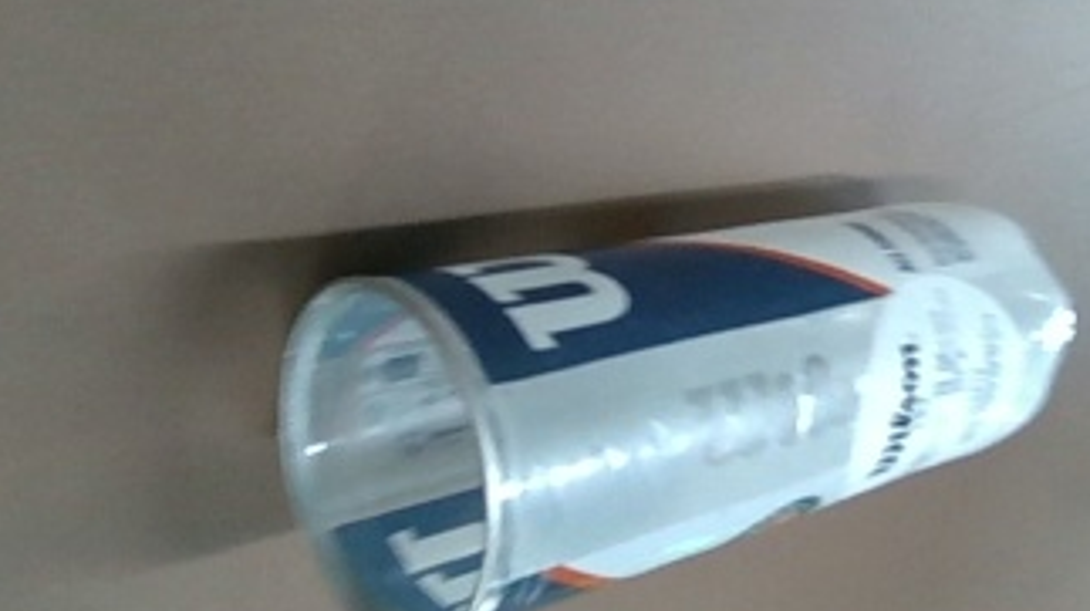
To fit around the can, the fingers should spread 6.8 centimetres.
The estimated depth of the can from the camera is 26.8 centimetres.
